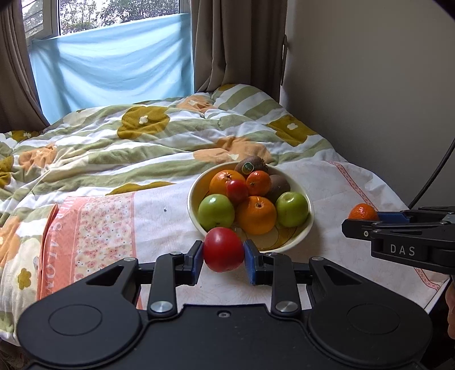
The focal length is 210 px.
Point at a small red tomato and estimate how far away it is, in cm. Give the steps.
Location: (223, 252)
Edge pixels: (217, 227), (227, 271)
Apparent span = √((227 - 217)² + (271 - 227)²) = 45 px
Physical span ≈ 3.1 cm
Depth = focal length × physical span / apparent span = 210 × 3.1 / 45 = 14.5 cm
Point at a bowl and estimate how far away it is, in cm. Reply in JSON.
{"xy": [280, 239], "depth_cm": 30.7}
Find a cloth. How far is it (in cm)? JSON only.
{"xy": [237, 36], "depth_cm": 96.3}
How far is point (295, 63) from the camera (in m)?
1.108
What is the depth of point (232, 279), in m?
0.266
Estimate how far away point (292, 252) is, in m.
0.298
